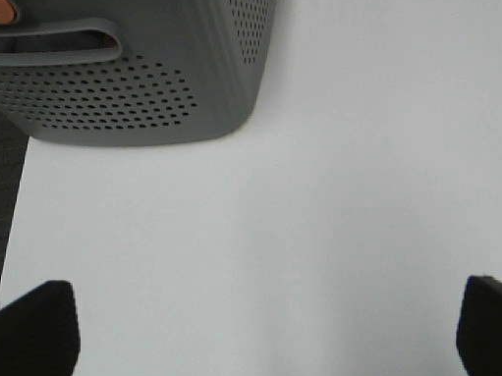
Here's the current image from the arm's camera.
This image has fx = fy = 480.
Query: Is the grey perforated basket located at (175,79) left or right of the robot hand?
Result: It's left for the grey perforated basket located at (175,79).
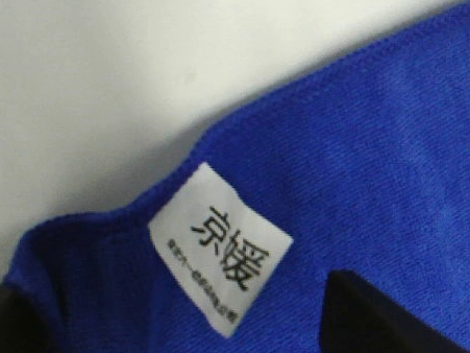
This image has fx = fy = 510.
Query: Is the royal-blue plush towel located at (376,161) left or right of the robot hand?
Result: It's right for the royal-blue plush towel located at (376,161).
